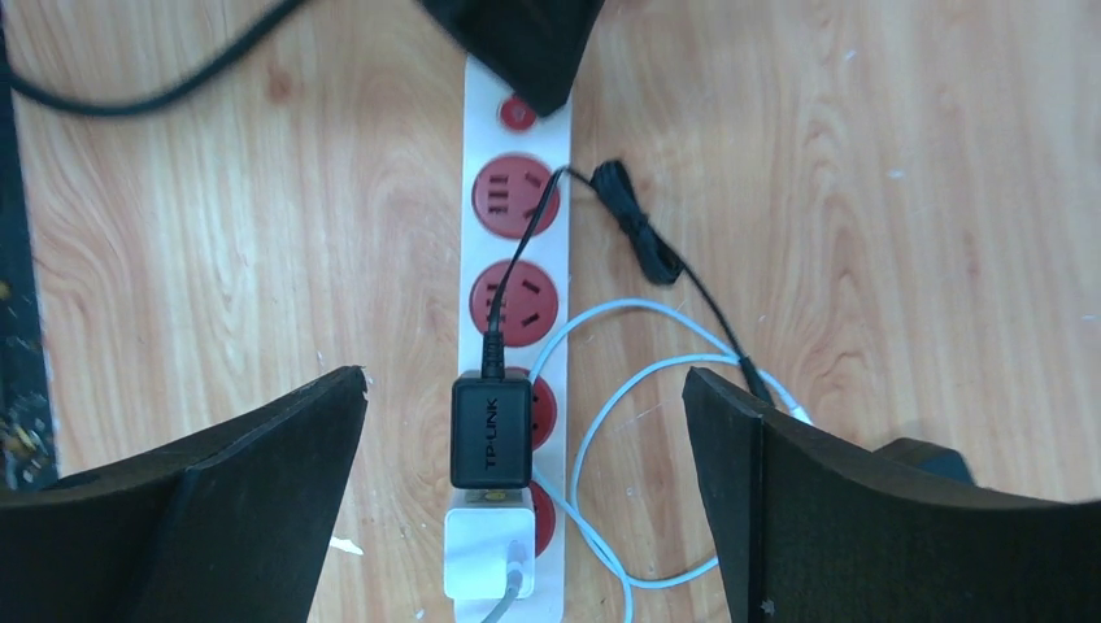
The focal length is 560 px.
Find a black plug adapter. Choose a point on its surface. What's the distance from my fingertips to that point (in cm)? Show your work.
Where the fingertips would meet: pixel (522, 381), depth ≈ 14.9 cm
Black plug adapter: pixel (491, 401), depth ≈ 19.2 cm
Ahead = object depth − fingertip depth = 19.2 − 14.9 = 4.3 cm
Right of the fingertips ≈ -1.3 cm
Down from the fingertips ≈ 1.3 cm
Distance = √(ahead² + right² + down²) = √(4.3² + (-1.3)² + 1.3²) = 4.7 cm
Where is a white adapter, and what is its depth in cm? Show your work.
Location: (491, 515)
Edge pixels: (444, 547), (534, 547)
Apparent span = 534 − 444 = 90 px
True span ≈ 3.1 cm
Distance = focal length × true span / apparent span = 560 × 3.1 / 90 = 19.3 cm
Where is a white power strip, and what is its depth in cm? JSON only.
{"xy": [536, 142], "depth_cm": 23.7}
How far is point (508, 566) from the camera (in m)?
0.193
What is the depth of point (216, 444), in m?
0.092
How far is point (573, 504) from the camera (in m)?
0.256
